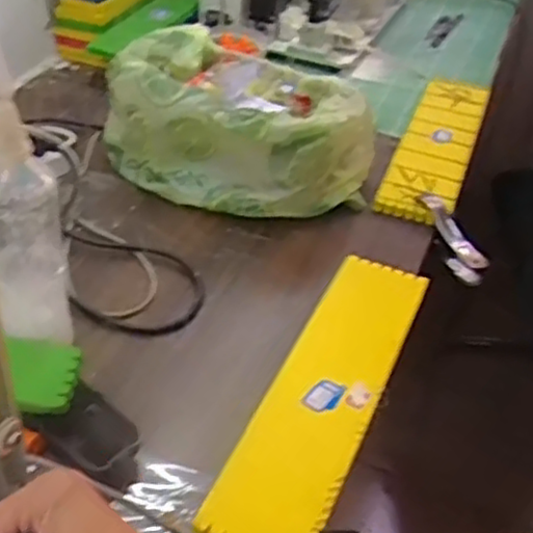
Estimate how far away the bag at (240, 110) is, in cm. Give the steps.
Endpoints: (108, 94), (374, 155)
Real span ≈ 30.5 cm
Apparent span = √((374 − 108)² + (155 − 94)²) = 273 px
Focal length ≈ 720 px
Depth = focal length × real span ÷ apparent span = 720 × 30.5 ÷ 273 = 80.4 cm
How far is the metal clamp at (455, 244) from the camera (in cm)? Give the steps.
Endpoints: (417, 198), (481, 281)
Real span ≈ 11.1 cm
Apparent span = √((481 − 417)² + (281 − 198)²) = 105 px
Depth = focal length × real span ÷ apparent span = 720 × 11.1 ÷ 105 = 76.1 cm
